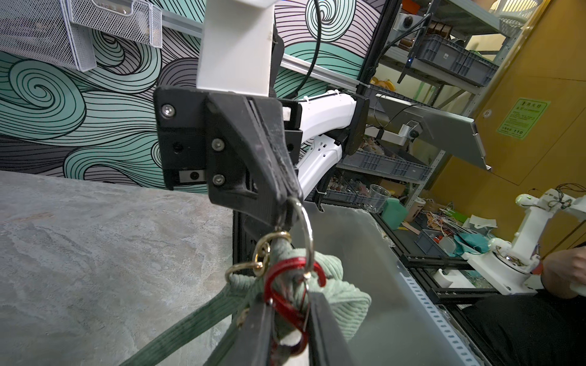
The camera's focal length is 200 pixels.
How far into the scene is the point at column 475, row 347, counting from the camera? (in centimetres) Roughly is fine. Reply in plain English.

Measured from the camera, the point at column 475, row 347 is 47 cm away.

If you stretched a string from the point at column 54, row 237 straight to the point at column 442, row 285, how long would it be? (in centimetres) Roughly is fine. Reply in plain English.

The estimated distance from the point at column 442, row 285 to the point at column 54, row 237 is 96 cm.

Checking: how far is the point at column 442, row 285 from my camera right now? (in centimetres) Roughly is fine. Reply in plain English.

Looking through the camera, the point at column 442, row 285 is about 61 cm away.

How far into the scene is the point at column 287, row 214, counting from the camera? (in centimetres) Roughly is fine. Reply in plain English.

The camera sees the point at column 287, row 214 at a depth of 9 cm.

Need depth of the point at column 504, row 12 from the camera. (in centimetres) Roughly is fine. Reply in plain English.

The distance from the camera to the point at column 504, row 12 is 174 cm.

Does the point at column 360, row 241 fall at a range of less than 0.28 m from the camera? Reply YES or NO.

NO

